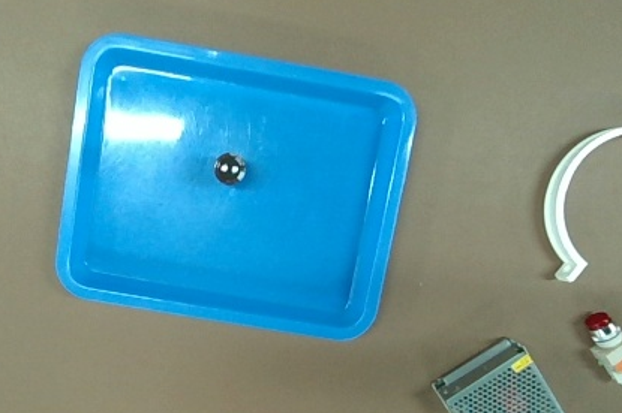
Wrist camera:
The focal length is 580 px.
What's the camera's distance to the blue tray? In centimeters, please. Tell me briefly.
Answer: Its depth is about 62 cm.
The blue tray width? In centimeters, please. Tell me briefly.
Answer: 33 cm, roughly.
